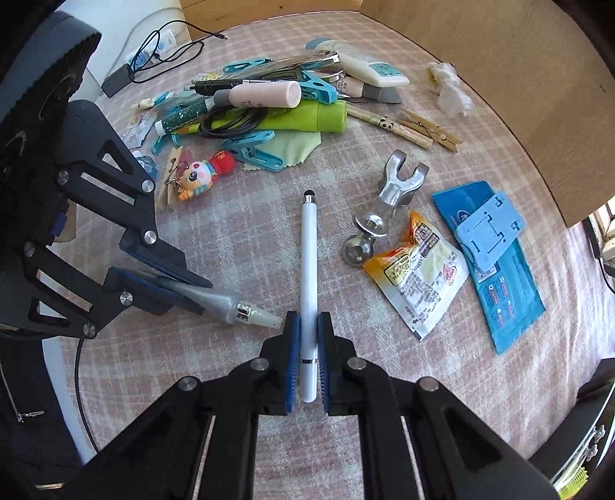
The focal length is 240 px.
| the metal clamp at pixel column 388, row 204 ↔ the green tube at pixel column 308, row 117 distance (cm) | 9 |
| point column 129, row 283 → the doll keychain at pixel column 204, row 171 length (cm) | 9 |
| lens-to-doll keychain at pixel column 204, row 171 distance (cm) | 15 |
| depth of the green tube at pixel column 308, row 117 (cm) | 15 |
| point column 335, row 98 distance from the pink tube at pixel column 265, row 96 (cm) | 5 |
| nearer to lens (the metal clamp at pixel column 388, row 204 / point column 109, row 259) | metal clamp at pixel column 388, row 204 |
